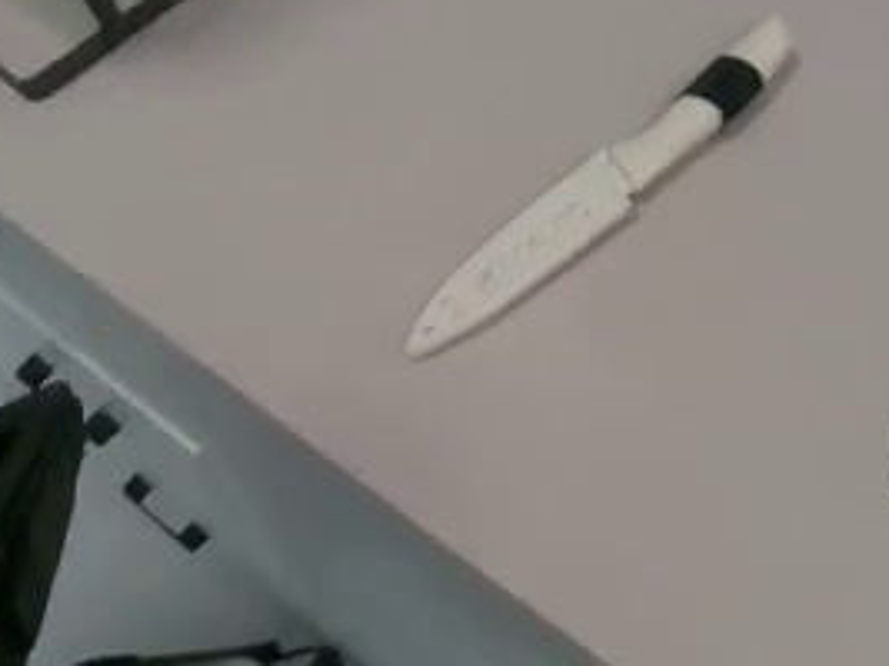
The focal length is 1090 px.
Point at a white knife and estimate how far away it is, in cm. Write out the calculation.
Pixel: (587, 201)
Edge pixels: (408, 351), (787, 41)
Size in the image = √((787 − 408)² + (351 − 41)²) = 490 px
Real size ≈ 18.6 cm
Distance = focal length × real size ÷ size in the image = 1090 × 18.6 ÷ 490 = 41.4 cm
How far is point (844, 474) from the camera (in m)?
0.351
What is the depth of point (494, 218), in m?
0.412
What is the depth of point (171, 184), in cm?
44.7
